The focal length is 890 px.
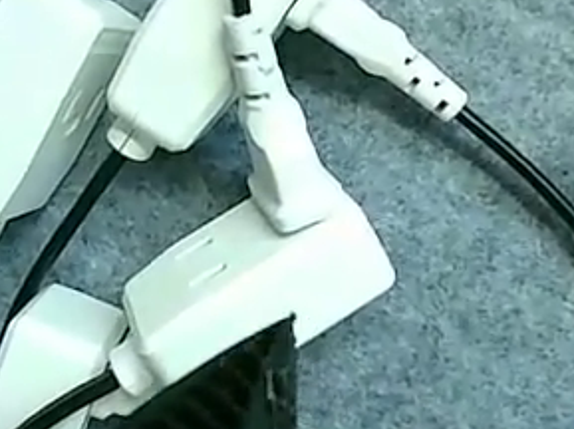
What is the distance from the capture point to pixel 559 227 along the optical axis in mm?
188

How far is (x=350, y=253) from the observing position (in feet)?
0.55

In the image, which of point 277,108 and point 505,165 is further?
point 505,165

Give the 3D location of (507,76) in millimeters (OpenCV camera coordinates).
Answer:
(46, -29, 185)

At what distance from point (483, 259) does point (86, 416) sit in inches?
3.54

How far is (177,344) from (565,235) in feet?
0.28

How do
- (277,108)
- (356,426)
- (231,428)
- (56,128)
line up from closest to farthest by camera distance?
(231,428) → (277,108) → (56,128) → (356,426)

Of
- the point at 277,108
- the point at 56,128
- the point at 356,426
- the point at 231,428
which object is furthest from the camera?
the point at 356,426

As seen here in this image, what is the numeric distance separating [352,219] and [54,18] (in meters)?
0.07

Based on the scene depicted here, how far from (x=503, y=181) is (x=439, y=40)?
3.3 centimetres

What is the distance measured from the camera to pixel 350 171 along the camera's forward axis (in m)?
0.19

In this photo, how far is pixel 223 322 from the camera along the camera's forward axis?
167mm

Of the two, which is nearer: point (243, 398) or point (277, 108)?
point (243, 398)

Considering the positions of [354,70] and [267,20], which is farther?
[354,70]

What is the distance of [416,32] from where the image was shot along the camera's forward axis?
0.614ft

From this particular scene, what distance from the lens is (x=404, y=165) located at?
0.19 meters

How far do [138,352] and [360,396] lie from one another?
0.06m

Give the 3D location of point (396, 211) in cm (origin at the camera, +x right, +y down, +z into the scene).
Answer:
(2.4, -0.1, 19.4)

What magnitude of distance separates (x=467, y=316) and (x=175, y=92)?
0.261 feet

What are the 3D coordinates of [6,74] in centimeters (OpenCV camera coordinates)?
(-5.2, -2.6, 17.3)

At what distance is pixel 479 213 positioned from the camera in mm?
191

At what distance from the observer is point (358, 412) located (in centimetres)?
20.2

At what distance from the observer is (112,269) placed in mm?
207
